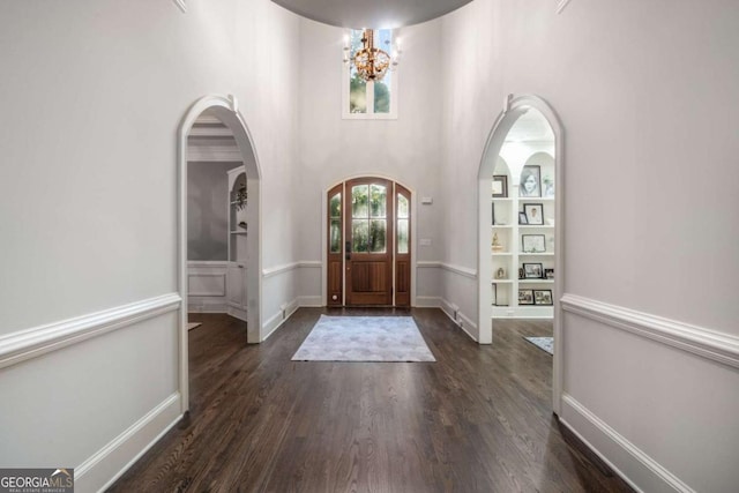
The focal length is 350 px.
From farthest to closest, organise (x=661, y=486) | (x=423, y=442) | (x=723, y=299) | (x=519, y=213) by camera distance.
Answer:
(x=519, y=213), (x=423, y=442), (x=661, y=486), (x=723, y=299)

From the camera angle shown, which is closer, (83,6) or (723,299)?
(723,299)

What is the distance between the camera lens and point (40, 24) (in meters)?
1.38

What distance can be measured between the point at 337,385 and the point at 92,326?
6.06ft

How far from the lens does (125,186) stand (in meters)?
1.88

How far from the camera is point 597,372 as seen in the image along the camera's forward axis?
2029 millimetres

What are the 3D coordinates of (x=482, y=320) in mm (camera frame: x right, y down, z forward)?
(1331, 874, 4098)

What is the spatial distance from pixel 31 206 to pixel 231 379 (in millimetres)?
2157

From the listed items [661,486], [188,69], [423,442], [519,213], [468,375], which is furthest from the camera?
[519,213]

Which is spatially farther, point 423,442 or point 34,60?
point 423,442

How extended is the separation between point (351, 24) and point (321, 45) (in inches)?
197

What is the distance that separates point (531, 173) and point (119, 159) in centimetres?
556

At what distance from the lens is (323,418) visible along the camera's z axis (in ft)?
7.82

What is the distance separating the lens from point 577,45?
220cm

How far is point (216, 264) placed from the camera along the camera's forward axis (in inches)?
232

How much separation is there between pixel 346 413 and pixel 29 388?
1722 mm

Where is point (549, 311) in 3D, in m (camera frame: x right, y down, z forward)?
(2.76, 0.99, 5.32)

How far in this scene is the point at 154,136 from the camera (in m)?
2.12

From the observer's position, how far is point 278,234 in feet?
16.5

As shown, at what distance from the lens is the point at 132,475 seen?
5.90ft

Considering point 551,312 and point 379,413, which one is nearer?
point 379,413

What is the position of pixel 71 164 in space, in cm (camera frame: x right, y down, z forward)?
(-132, -36, 153)

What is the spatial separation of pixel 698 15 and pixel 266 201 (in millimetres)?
4002
